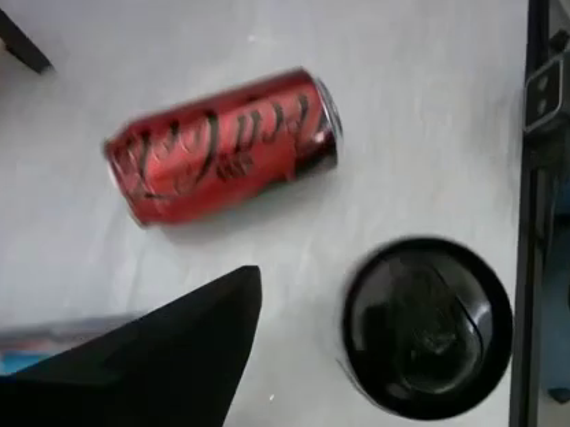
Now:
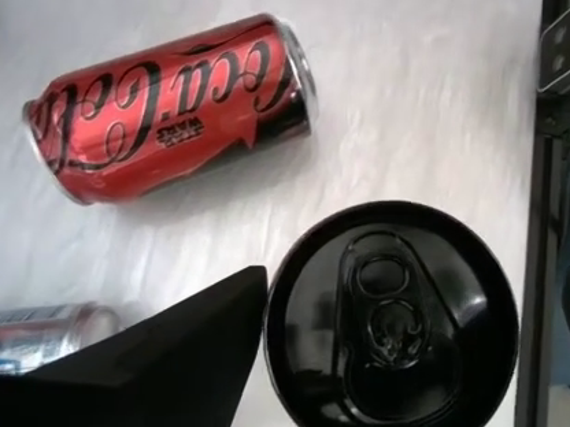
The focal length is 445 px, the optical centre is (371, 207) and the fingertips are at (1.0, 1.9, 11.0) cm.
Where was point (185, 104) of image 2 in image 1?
[240, 146]
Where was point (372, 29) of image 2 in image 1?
[381, 73]
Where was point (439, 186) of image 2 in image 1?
[442, 210]
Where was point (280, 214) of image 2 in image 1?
[308, 236]
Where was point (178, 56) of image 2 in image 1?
[232, 106]
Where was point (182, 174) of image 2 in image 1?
[232, 203]
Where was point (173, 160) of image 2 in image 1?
[226, 192]
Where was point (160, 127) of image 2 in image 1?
[219, 165]
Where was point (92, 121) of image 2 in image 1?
[163, 159]
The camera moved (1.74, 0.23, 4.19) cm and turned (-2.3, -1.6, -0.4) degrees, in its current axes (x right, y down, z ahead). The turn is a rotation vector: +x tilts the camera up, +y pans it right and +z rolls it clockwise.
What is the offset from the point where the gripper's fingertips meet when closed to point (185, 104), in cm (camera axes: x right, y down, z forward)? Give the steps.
Match in image 1: (240, 146)
Lens distortion: small
Corrected for the turn = (240, 146) rotated by (2.3, 1.6, 0.4) degrees = (253, 127)
Disparity in x = 253 − 185 = 68 px
Pixels from centre = 253 − 371 = -118 px
Depth = (focal length × move right − pixels from centre × move ahead) ÷ disparity = (445 × 1.74 − (-118) × 4.19) ÷ 68 = (774.3 − (-494.42)) ÷ 68 = 1268.72 ÷ 68 = 18.7 cm
Right of the camera = (x − centre x) × depth ÷ focal length = (185 − 371) × 18.7 ÷ 445 = -7.8 cm
Down from the camera = (y − centre y) × depth ÷ focal length = (104 − 207) × 18.7 ÷ 445 = -4.3 cm
From the fingertips = (right, down, depth) − fingertips = (-7.8, -4.3, 18.7) − (1.0, 1.9, 11.0) = (-8.8, -6.2, 7.7) cm
Between the fingers? no
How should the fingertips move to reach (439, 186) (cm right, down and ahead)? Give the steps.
Match in image 1: (442, 210)
Lens distortion: small
Corrected for the turn = (442, 210) rotated by (2.3, 1.6, 0.4) degrees = (455, 193)
Disparity in x = 455 − 439 = 16 px
Pixels from centre = 455 − 371 = 84 px
Depth = (focal length × move right − pixels from centre × move ahead) ÷ disparity = (445 × 1.74 − 84 × 4.19) ÷ 16 = (774.3 − 351.96) ÷ 16 = 422.34 ÷ 16 = 26.4 cm
Right of the camera = (x − centre x) × depth ÷ focal length = (439 − 371) × 26.4 ÷ 445 = 4.0 cm
Down from the camera = (y − centre y) × depth ÷ focal length = (186 − 207) × 26.4 ÷ 445 = -1.2 cm
From the fingertips = (right, down, depth) − fingertips = (4.0, -1.2, 26.4) − (1.0, 1.9, 11.0) = (3.0, -3.1, 15.4) cm
Between the fingers? no
